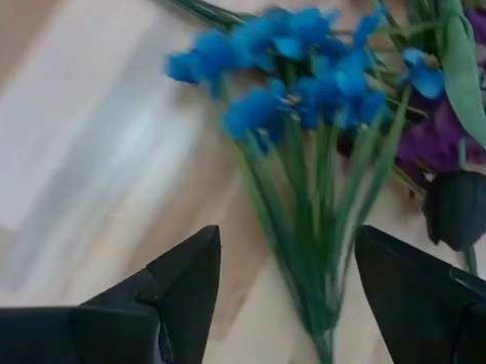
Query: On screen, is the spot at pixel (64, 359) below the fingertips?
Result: Yes
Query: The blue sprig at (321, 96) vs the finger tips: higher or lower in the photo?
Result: Higher
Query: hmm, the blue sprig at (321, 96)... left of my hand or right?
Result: Right
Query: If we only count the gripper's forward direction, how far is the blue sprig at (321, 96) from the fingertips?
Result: 8.2 centimetres
